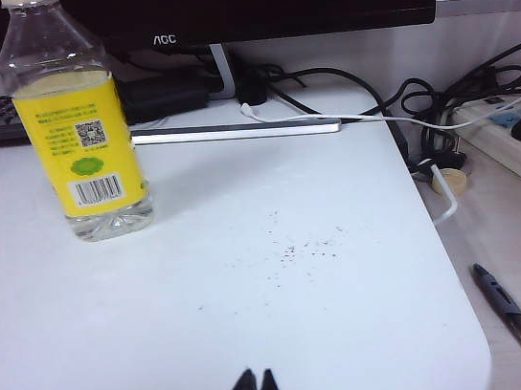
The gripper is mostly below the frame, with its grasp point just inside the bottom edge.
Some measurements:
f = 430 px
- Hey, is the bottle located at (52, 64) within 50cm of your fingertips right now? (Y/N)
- Y
